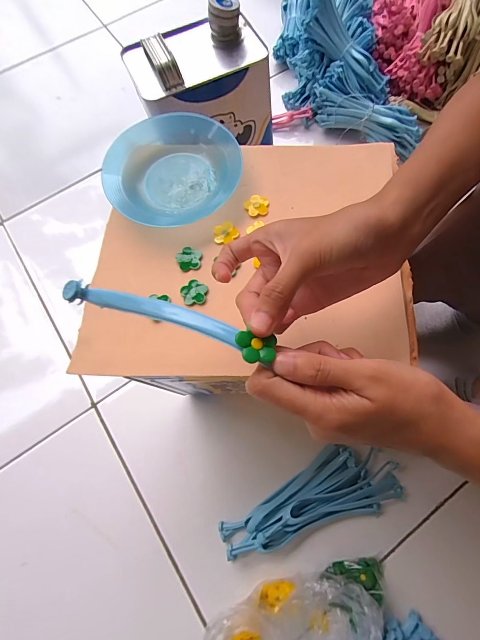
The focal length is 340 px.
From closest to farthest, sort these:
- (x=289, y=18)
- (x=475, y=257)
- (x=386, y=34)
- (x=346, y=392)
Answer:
(x=346, y=392) < (x=475, y=257) < (x=386, y=34) < (x=289, y=18)

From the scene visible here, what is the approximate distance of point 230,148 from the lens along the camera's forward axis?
0.33 m

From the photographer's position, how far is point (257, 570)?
17.39 inches

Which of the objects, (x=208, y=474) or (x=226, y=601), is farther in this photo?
(x=208, y=474)

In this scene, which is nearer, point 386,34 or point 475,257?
point 475,257

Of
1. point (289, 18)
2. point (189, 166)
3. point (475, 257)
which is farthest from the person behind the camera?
point (289, 18)

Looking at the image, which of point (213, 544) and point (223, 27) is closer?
point (223, 27)

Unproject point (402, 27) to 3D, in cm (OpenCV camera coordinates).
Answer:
(30.3, -54.1, 55.9)

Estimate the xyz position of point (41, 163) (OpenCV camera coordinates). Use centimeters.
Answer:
(-60.4, -49.7, 112.0)

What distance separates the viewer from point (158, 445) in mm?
520

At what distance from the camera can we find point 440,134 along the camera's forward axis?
0.23 m

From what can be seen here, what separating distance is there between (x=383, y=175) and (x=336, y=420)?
9.89 inches

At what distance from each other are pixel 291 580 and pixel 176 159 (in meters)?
0.51

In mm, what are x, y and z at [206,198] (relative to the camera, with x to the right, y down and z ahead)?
(-29, -119, 327)

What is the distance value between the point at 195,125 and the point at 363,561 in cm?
53.8

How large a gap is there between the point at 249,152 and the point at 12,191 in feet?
3.68

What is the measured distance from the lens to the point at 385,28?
1.899 feet

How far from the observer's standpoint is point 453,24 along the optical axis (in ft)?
1.57

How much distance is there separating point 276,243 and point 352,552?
44.1 centimetres

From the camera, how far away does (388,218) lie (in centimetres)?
18.3

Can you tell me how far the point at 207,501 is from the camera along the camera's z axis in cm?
49.3

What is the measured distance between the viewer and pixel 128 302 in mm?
207

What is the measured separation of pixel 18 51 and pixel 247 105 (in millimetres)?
769
